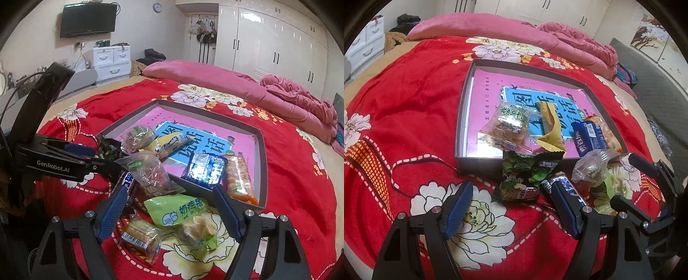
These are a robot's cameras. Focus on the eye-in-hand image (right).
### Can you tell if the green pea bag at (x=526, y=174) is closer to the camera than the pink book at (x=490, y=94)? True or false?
True.

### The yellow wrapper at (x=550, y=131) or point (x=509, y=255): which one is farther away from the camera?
The yellow wrapper at (x=550, y=131).

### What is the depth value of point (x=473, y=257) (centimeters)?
8.6 centimeters.

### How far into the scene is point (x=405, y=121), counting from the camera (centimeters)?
14.4 centimeters.

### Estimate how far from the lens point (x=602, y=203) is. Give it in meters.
0.136 meters.

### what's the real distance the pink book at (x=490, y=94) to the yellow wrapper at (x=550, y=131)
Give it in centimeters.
11.8 centimeters.

